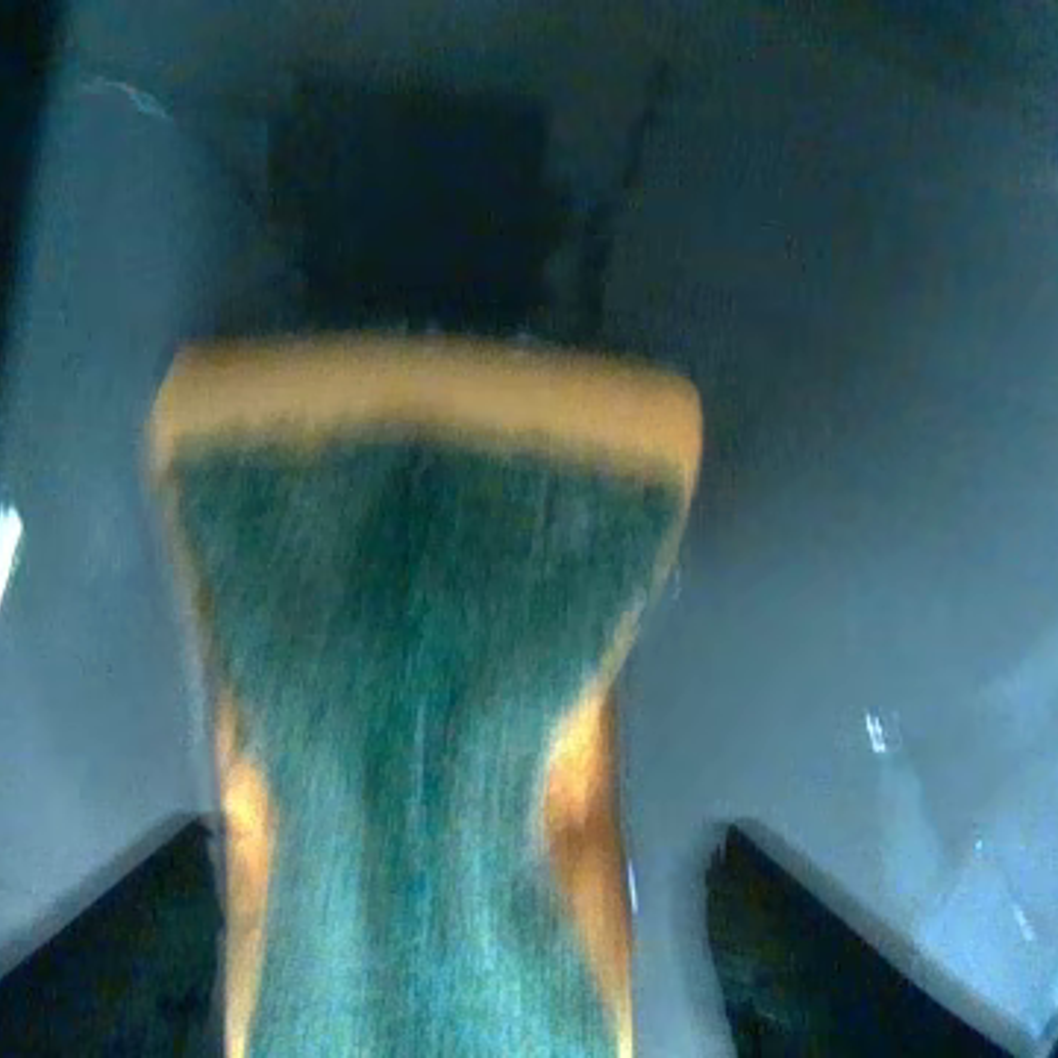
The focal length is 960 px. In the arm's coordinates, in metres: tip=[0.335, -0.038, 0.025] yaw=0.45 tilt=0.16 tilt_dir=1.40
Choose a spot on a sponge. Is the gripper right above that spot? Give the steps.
Sponge: pixel (427, 489)
Spot straight below the gripper: (452, 853)
Gap right in the image ≈ -0.002 m
Gap up in the image ≈ 0.039 m
Image right, in the arm's axes = (cos(yaw), sin(yaw)) = (cos(0.45), sin(0.45)) = (0.900, 0.435)
Image up, in the arm's axes = (-sin(yaw), cos(yaw)) = (-0.435, 0.900)
Move = gap right * image right + gap up * image up = -0.002 * (0.900, 0.435) + 0.039 * (-0.435, 0.900) = (-0.019, 0.034) m
Goal = tip + move = (0.335, -0.038) + (-0.019, 0.034) = (0.316, -0.004) m
Distance to move = sqrt((-0.019)^2 + 0.034^2) = 0.039 m
Lined up (within 0.02 m)? 0.039 >= 0.02, so no
